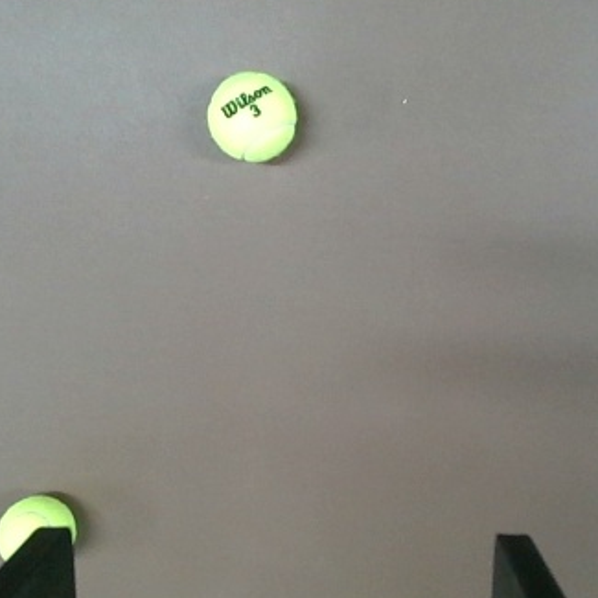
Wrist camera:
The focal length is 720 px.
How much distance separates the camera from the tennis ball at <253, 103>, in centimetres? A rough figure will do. Its depth is about 54 centimetres.
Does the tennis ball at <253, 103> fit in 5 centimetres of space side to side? nope
